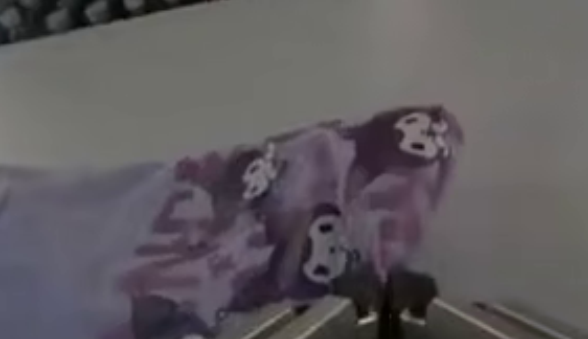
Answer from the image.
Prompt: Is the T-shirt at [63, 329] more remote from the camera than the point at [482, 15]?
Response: No

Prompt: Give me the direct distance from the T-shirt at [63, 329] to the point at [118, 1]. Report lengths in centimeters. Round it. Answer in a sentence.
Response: The actual distance between the T-shirt at [63, 329] and the point at [118, 1] is close to 98 centimeters.

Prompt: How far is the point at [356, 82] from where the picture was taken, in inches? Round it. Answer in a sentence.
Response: Measured from the camera, the point at [356, 82] is 15 inches away.

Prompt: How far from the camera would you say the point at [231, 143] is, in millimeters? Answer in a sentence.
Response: Relative to the camera, the point at [231, 143] sits at a depth of 373 millimeters.

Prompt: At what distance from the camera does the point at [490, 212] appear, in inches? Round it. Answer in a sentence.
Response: The point at [490, 212] has a depth from the camera of 11 inches.

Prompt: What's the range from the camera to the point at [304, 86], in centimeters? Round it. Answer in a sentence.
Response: The distance from the camera to the point at [304, 86] is 39 centimeters.

